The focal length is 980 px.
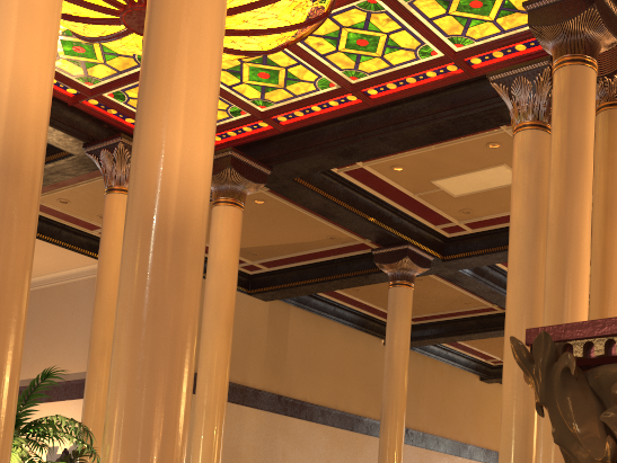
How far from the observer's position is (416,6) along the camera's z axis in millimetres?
9173

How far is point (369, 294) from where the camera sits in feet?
57.9

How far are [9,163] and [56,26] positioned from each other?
24.9 inches

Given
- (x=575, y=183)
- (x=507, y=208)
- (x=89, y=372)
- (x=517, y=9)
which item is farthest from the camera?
(x=507, y=208)

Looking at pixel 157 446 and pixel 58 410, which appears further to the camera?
pixel 58 410

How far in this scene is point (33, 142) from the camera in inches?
156

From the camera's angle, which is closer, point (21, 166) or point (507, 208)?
point (21, 166)

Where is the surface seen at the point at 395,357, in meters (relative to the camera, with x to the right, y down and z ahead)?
(1.21, 1.73, 13.72)

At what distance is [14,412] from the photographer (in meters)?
3.70

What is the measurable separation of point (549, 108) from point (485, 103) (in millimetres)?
1015

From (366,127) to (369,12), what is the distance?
1.92 meters

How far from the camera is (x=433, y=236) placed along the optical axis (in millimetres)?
14388

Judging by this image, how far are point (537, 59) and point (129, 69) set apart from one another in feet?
13.6

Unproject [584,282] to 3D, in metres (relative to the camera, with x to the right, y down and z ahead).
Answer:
(2.13, 0.36, 7.50)

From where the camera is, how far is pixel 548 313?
24.5 feet

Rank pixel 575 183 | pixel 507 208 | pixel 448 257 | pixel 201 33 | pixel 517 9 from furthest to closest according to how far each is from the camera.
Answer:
pixel 448 257 > pixel 507 208 > pixel 517 9 > pixel 575 183 > pixel 201 33

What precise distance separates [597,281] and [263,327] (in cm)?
974

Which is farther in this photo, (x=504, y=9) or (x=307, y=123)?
(x=307, y=123)

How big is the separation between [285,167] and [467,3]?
357 cm

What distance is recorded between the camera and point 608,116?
28.4 ft

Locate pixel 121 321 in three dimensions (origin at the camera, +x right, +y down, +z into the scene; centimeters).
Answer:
(-79, 39, 433)

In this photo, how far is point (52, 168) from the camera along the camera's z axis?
1268 cm

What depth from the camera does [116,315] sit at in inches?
173
